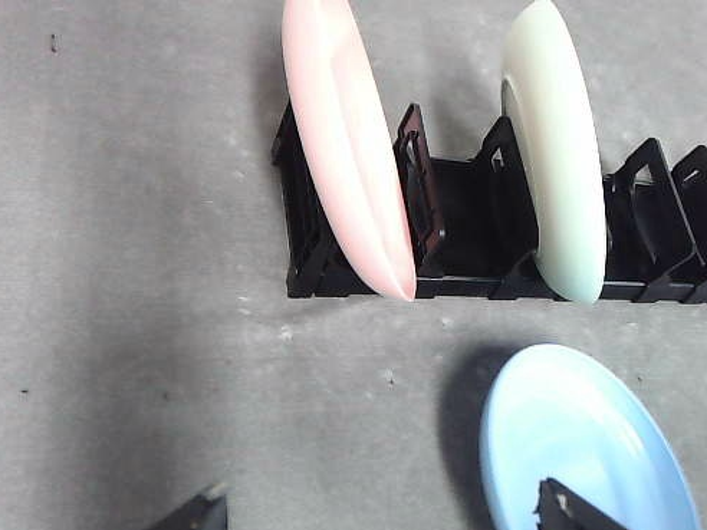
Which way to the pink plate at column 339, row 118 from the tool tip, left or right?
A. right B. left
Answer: B
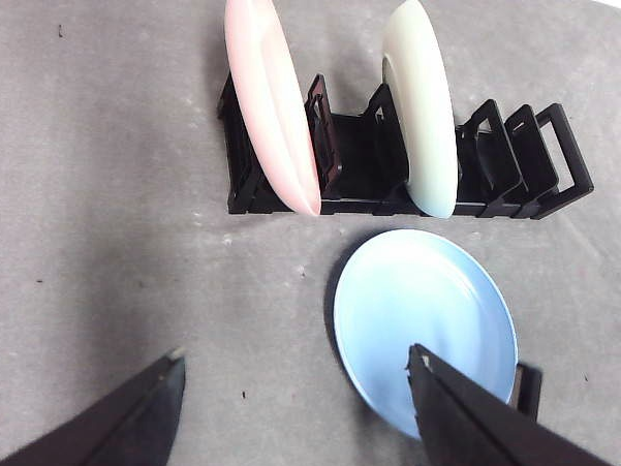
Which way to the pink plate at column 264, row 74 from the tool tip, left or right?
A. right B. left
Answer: B
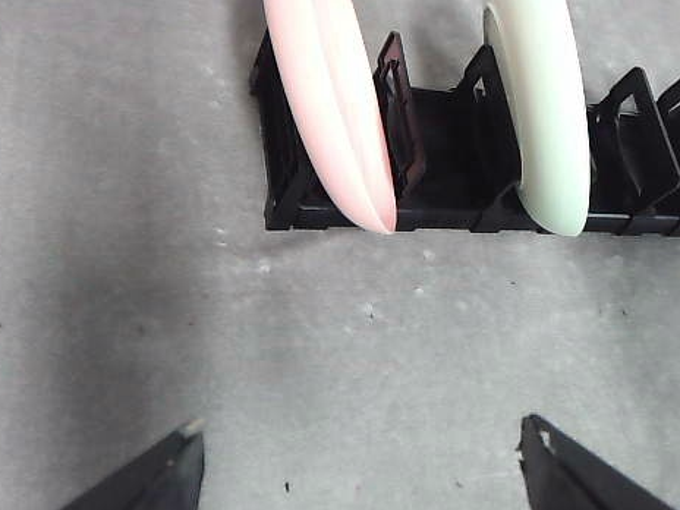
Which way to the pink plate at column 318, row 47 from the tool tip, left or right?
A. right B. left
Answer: B
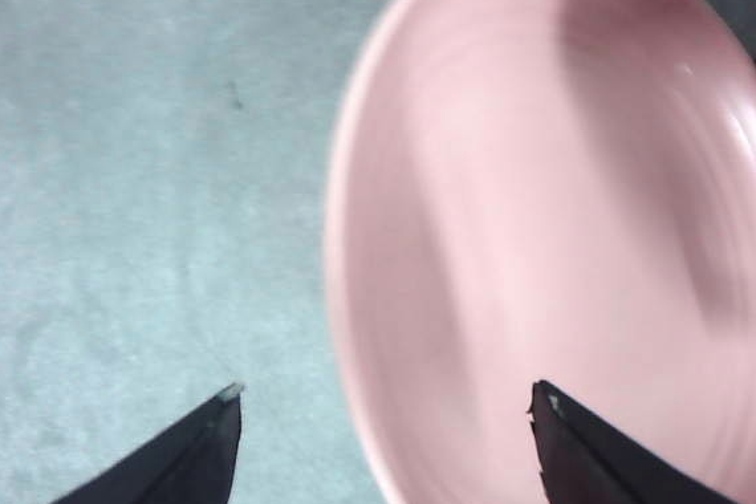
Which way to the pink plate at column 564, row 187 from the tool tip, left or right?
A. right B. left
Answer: A
